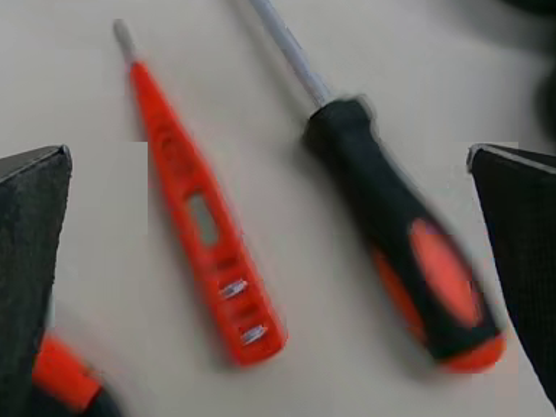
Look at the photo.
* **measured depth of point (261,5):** 22.1 centimetres
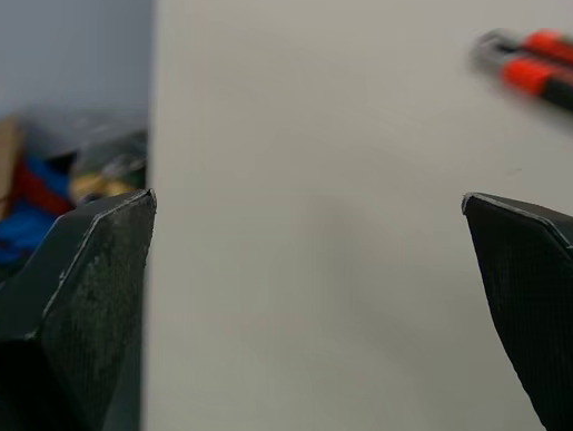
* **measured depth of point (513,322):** 8.0 centimetres
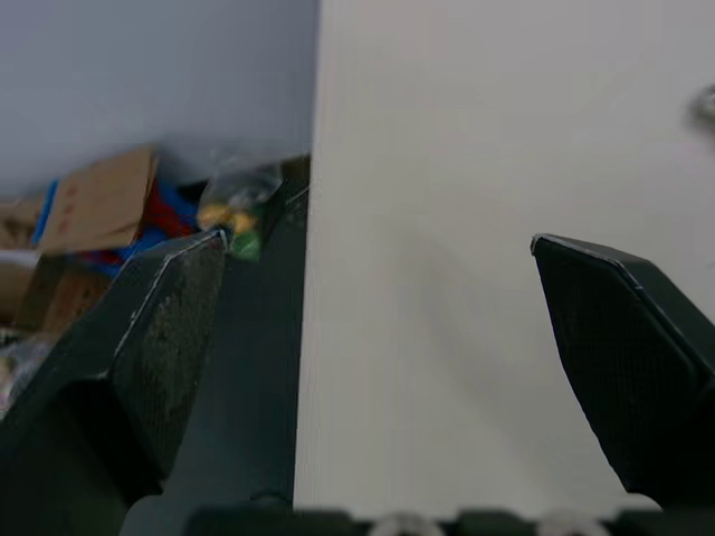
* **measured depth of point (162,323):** 6.6 centimetres
